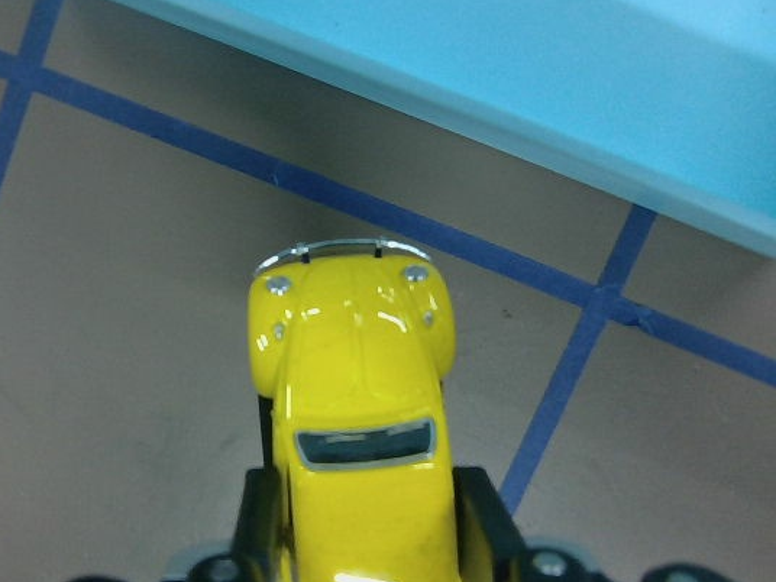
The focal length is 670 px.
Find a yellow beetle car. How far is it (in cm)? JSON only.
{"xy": [349, 314], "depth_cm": 16.3}
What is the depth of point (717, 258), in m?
0.262
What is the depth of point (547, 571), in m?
0.109
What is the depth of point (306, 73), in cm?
25.0
